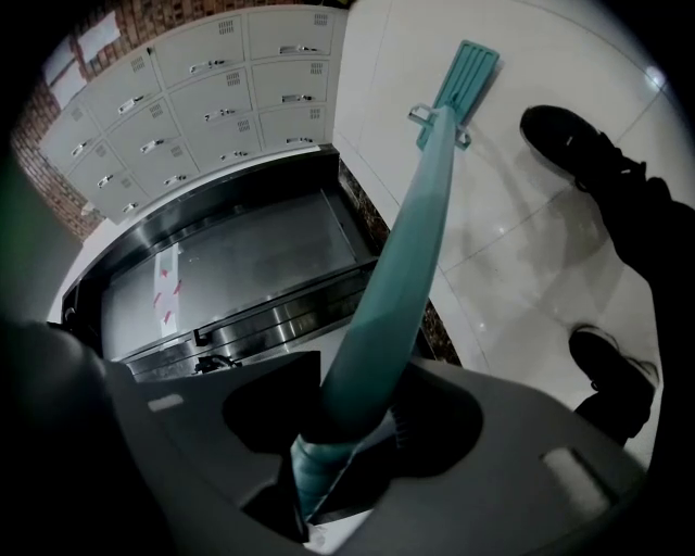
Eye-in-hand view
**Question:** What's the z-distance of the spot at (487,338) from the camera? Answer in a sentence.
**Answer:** I'd estimate 45.6 centimetres.

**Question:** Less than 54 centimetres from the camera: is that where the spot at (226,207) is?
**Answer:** no

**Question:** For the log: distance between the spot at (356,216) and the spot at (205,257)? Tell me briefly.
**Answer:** Just about 97.5 centimetres.

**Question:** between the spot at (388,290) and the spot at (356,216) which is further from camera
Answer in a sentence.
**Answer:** The spot at (356,216), it's more distant.

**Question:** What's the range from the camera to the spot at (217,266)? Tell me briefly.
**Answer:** Roughly 78.4 centimetres from the viewpoint.

